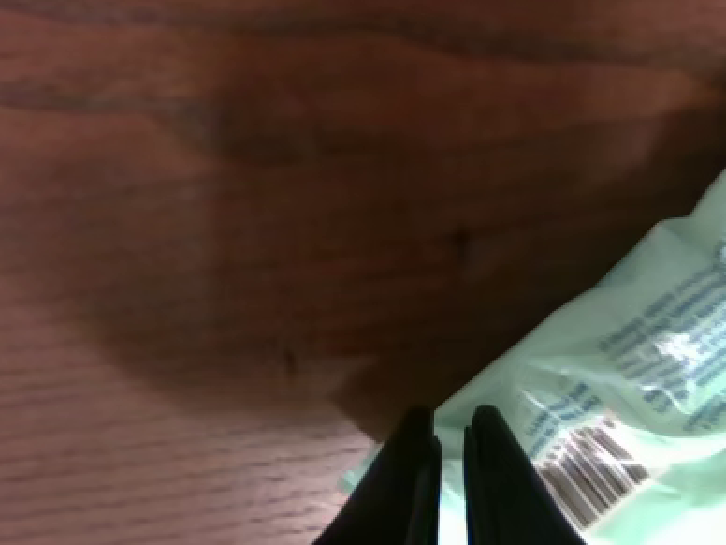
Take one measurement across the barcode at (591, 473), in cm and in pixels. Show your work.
Actual size ≈ 1.3 cm
Endpoints: (565, 438), (614, 504)
Size in the image = sqrt((614 - 565)^2 + (504 - 438)^2) = 82 px
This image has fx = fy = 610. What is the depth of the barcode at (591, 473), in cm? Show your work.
Distance = focal length * actual size / size in the image = 610 * 1.3 / 82 = 9.7 cm
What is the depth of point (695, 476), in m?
0.095
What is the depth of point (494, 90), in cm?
10.5
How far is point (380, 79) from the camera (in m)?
0.104
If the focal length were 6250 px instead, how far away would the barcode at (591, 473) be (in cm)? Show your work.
Distance = focal length * actual size / size in the image = 6250 * 1.3 / 82 = 99.1 cm
